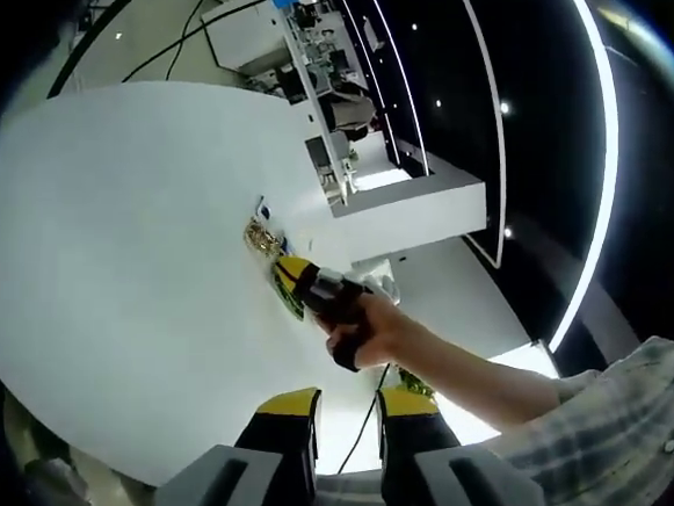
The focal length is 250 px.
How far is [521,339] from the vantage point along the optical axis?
7.208 feet

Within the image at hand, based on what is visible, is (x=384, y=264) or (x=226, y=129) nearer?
(x=226, y=129)

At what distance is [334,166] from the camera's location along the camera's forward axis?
8.243 ft

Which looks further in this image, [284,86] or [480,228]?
[480,228]

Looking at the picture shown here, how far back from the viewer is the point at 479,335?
2465 mm

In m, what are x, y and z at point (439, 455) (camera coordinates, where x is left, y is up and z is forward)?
(-0.029, -0.057, 0.048)

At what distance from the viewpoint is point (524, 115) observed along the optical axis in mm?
1613

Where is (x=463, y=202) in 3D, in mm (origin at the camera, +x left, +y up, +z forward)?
(-1576, 668, 2757)

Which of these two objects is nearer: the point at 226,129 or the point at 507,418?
the point at 507,418

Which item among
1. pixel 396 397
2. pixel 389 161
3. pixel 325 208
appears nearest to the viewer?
pixel 396 397

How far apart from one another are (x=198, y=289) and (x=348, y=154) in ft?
11.981

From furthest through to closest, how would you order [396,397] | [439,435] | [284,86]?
[284,86], [396,397], [439,435]

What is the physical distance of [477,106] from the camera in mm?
2404

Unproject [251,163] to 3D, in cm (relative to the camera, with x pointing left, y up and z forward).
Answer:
(15.8, 16.8, 41.3)

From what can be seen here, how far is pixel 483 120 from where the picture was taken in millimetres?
2414

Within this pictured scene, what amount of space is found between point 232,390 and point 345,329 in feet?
0.556

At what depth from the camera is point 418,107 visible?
4115 mm

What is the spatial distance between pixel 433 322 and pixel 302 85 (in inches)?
134.36

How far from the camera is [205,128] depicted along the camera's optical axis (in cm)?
28.0

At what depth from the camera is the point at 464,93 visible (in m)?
2.533

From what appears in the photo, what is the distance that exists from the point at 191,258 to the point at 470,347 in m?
2.973

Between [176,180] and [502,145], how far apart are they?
293.7cm

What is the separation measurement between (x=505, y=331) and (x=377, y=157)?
16.556ft
